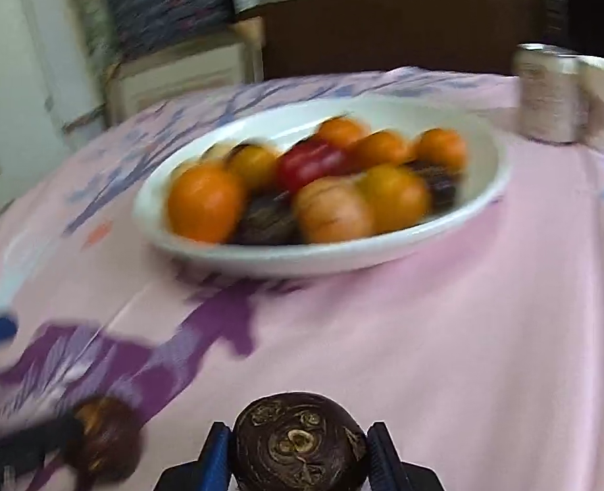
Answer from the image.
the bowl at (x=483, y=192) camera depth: 198 millimetres
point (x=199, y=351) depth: 191 millimetres
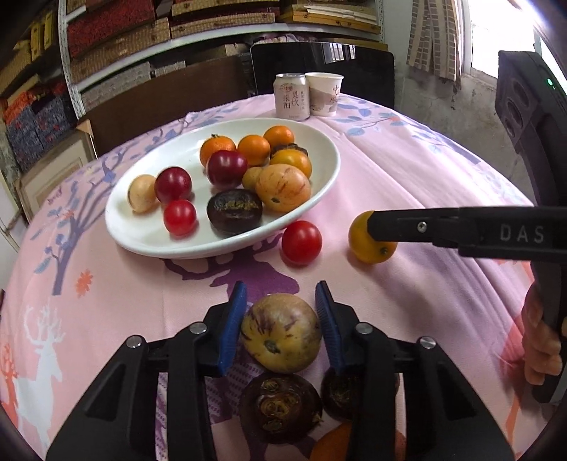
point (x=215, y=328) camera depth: 79 millimetres
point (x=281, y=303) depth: 98 millimetres
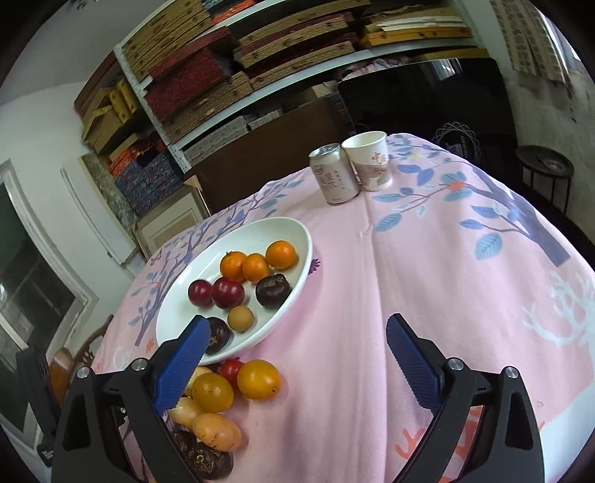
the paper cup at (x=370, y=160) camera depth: 311 millimetres
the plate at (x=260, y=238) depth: 375 millimetres
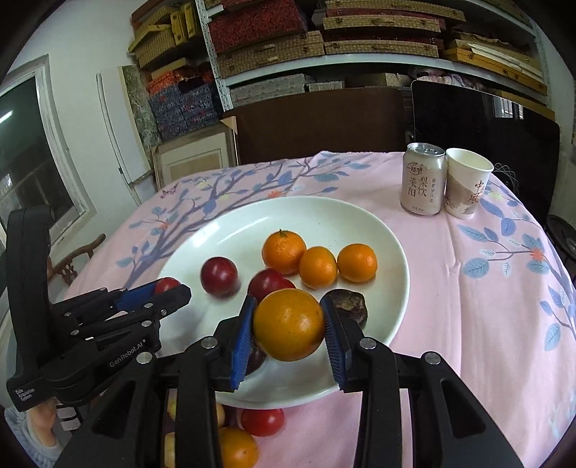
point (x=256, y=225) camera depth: 299 millimetres
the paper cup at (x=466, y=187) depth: 211 millimetres
